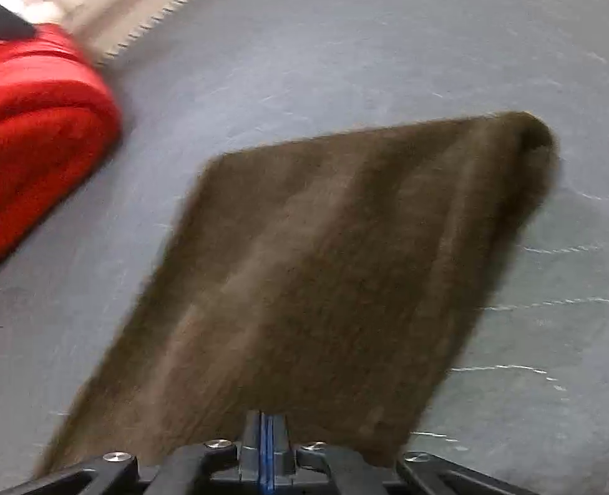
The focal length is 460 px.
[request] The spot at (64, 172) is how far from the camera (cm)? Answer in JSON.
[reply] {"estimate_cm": 62.6}
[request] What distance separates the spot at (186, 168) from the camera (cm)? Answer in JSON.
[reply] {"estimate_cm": 47.4}
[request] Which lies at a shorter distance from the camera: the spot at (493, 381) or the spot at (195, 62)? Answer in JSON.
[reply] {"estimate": "spot at (493, 381)"}
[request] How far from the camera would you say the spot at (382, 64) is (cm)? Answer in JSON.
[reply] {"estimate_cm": 42.1}
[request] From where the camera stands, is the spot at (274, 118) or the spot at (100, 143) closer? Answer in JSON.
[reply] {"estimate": "spot at (274, 118)"}
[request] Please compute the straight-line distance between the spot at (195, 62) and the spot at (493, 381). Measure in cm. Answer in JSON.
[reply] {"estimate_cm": 64.9}
